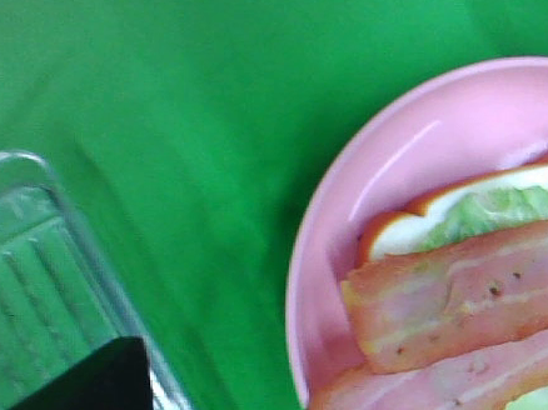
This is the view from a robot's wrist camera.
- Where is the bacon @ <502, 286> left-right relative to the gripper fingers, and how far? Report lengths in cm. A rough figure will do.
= right by 6
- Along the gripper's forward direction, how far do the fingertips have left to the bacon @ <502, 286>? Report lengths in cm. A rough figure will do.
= 12
